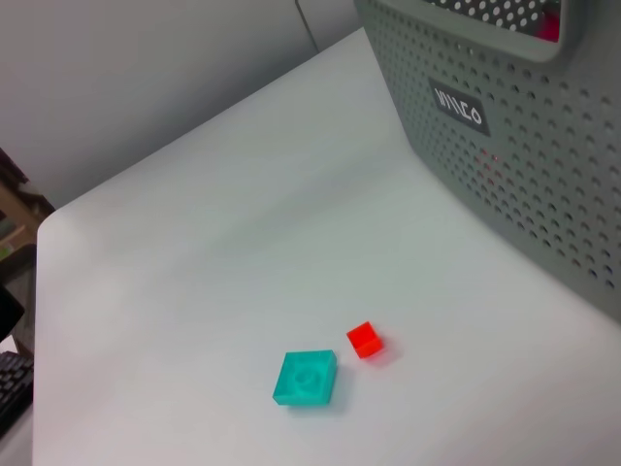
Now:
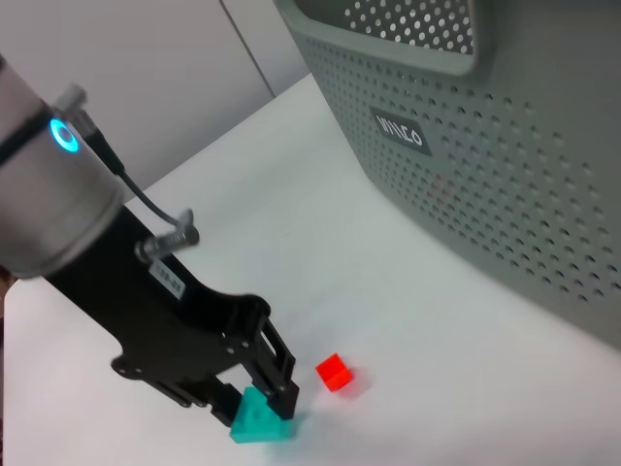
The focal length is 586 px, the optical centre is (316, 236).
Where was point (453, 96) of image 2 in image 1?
[525, 81]
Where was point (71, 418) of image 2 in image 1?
[103, 355]
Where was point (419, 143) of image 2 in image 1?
[478, 121]
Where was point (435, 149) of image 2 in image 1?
[494, 130]
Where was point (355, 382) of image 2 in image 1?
[385, 351]
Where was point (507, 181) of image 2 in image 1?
[569, 171]
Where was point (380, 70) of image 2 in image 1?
[448, 44]
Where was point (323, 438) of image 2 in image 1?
[350, 401]
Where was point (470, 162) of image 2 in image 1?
[531, 148]
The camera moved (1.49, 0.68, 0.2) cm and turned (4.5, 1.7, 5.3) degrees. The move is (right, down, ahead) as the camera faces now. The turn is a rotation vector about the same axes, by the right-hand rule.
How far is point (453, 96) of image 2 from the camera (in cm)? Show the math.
Match in image 1: (525, 81)
Lens distortion: small
With the camera's turn undone = (525, 81) rotated by (-4.5, -1.7, -5.3) degrees = (489, 113)
Shift in x = 489 − 453 = 36 px
Pixels from centre = 489 − 316 = 173 px
Depth = (focal length × move right − pixels from centre × move ahead) ÷ shift = (586 × 1.49 − 173 × 0.2) ÷ 36 = (873.14 − 34.6) ÷ 36 = 838.54 ÷ 36 = 23.3 cm
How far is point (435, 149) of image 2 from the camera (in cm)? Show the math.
Match in image 1: (494, 130)
Lens distortion: small
With the camera's turn undone = (494, 130) rotated by (-4.5, -1.7, -5.3) degrees = (465, 163)
Shift in x = 465 − 435 = 30 px
Pixels from centre = 465 − 316 = 149 px
Depth = (focal length × move right − pixels from centre × move ahead) ÷ shift = (586 × 1.49 − 149 × 0.2) ÷ 30 = (873.14 − 29.8) ÷ 30 = 843.34 ÷ 30 = 28.1 cm
